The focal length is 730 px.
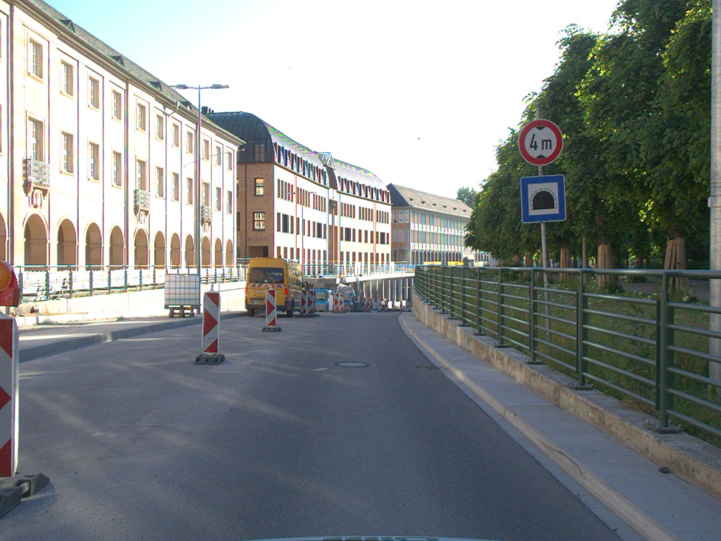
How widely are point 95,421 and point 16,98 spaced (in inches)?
1187

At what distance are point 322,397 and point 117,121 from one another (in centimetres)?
4046

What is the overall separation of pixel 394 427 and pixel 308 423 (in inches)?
34.8

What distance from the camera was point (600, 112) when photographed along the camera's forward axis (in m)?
22.7

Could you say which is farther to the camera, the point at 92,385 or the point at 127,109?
the point at 127,109

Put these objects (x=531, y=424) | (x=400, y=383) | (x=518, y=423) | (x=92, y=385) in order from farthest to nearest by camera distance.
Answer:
(x=400, y=383) → (x=92, y=385) → (x=518, y=423) → (x=531, y=424)

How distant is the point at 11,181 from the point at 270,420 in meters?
29.7

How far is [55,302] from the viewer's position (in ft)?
86.7

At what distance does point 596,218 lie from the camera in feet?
99.5

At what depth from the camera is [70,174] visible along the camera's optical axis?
3895cm

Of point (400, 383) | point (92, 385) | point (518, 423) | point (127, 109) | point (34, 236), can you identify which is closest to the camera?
point (518, 423)

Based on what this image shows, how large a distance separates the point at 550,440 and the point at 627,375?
1071 millimetres

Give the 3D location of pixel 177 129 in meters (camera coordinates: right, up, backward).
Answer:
(-14.37, 10.52, -56.71)

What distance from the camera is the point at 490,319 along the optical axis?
14.7m

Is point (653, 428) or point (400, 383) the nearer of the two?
point (653, 428)

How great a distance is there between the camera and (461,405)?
343 inches

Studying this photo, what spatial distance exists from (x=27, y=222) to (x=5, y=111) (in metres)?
5.04

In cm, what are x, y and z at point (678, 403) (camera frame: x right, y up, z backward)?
(249, -100, -577)

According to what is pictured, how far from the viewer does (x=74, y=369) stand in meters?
11.1

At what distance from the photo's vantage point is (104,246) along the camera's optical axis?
43387 mm

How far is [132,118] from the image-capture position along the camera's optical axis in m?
47.3

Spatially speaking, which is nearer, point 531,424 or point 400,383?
point 531,424

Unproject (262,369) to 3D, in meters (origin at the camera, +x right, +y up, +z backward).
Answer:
(-1.60, -1.54, -11.89)
